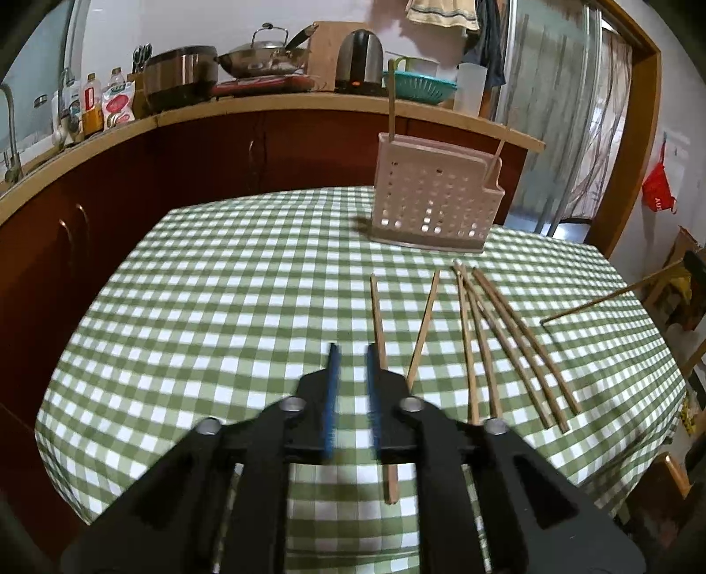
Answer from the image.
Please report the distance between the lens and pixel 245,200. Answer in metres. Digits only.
0.499

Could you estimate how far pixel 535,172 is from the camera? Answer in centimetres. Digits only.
136.8

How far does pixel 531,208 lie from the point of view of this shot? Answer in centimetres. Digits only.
152.5

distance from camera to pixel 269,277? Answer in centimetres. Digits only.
31.0

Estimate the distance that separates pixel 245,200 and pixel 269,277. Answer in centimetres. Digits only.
27.5

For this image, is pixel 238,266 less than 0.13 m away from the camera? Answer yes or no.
no

